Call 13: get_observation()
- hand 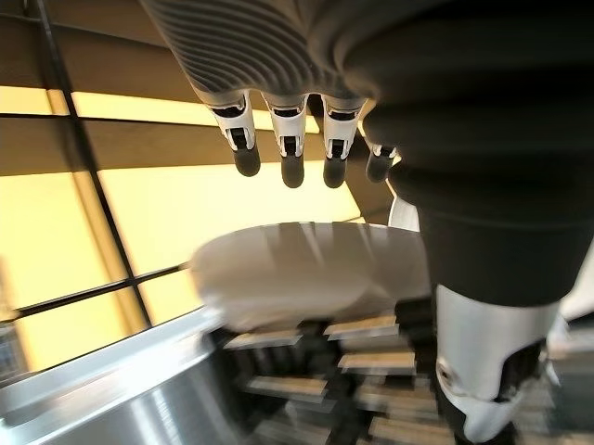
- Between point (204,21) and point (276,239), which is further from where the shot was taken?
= point (276,239)
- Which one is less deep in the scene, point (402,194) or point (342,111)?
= point (402,194)
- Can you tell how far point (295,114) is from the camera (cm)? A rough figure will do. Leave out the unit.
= 12
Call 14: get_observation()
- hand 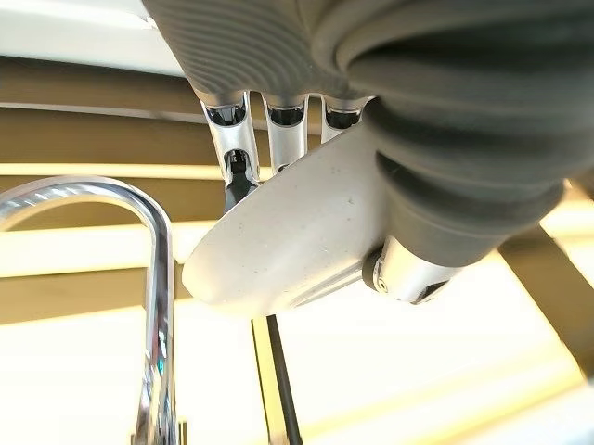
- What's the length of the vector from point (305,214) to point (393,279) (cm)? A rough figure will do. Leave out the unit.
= 4
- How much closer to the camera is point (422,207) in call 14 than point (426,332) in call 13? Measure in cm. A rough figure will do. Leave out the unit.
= 5
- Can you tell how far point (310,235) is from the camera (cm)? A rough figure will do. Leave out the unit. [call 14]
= 10
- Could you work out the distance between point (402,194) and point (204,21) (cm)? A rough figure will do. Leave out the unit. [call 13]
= 6
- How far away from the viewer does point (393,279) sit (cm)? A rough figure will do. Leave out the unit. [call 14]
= 9
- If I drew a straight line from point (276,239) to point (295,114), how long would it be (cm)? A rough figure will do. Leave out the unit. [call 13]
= 5
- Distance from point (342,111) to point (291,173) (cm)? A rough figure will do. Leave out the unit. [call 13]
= 4
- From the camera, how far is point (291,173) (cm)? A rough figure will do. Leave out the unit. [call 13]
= 15
